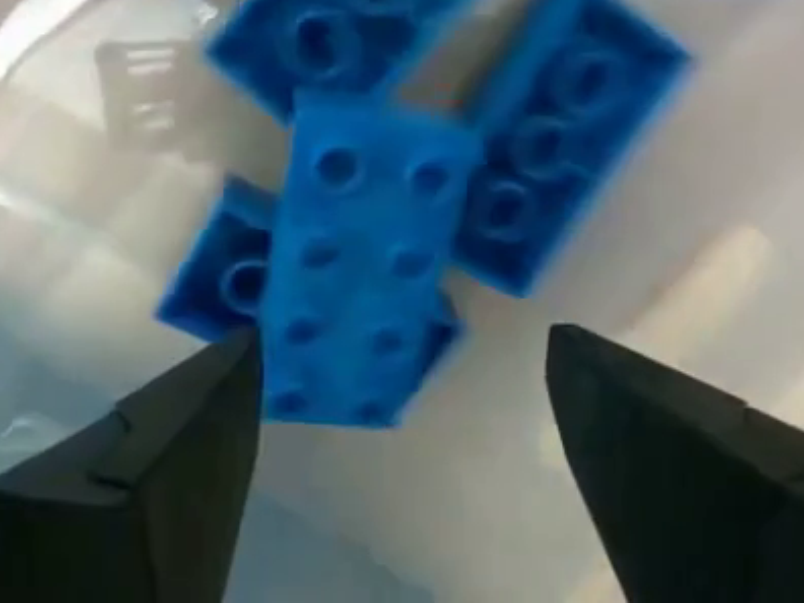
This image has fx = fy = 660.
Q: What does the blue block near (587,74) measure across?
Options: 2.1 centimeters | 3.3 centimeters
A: 3.3 centimeters
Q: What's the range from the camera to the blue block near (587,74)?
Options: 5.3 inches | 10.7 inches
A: 5.3 inches
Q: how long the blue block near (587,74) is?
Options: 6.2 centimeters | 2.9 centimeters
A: 6.2 centimeters
